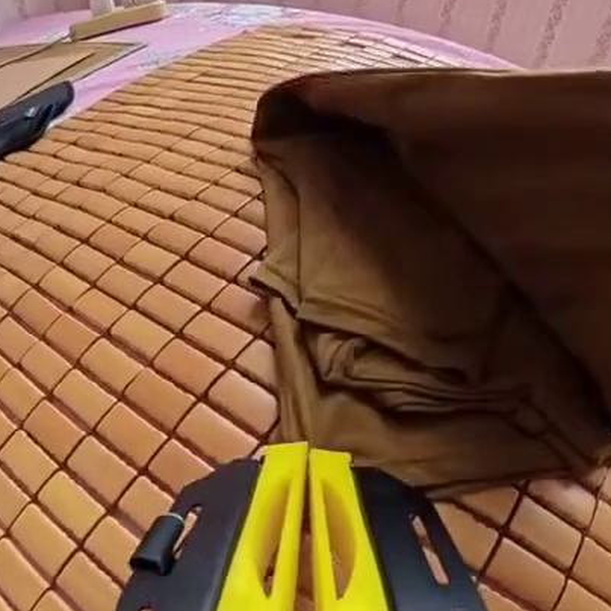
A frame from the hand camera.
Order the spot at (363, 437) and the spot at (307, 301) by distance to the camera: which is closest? the spot at (363, 437)
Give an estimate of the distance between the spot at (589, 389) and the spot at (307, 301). 16.7 cm
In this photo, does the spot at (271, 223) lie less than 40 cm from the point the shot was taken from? yep
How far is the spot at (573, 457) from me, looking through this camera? 18.8 cm
